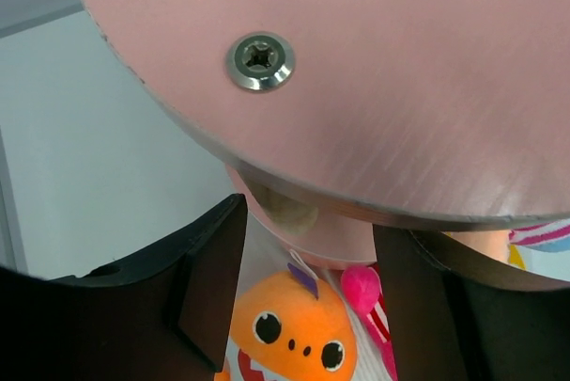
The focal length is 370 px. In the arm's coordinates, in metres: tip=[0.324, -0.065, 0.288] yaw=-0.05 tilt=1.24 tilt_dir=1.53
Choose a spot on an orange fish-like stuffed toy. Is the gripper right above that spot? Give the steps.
Orange fish-like stuffed toy: at (291, 329)
Going straight down, the gripper lands at: (307, 203)
Gap right in the picture ~ -0.018 m
Gap up in the picture ~ -0.059 m
Picture right, in the arm's axes = (cos(yaw), sin(yaw)) = (cos(-0.05), sin(-0.05)) = (0.999, -0.050)
Picture up, in the arm's axes = (-sin(yaw), cos(yaw)) = (0.050, 0.999)
Move = gap right * picture right + gap up * picture up = -0.018 * (0.999, -0.050) + (-0.059) * (0.050, 0.999) = (-0.021, -0.058) m
Target = tip + move = (0.324, -0.065) + (-0.021, -0.058) = (0.303, -0.123) m
Length of the move = sqrt((-0.021)**2 + (-0.058)**2) = 0.062 m
Lined up (within 0.02 m)? 0.062 >= 0.02, so no
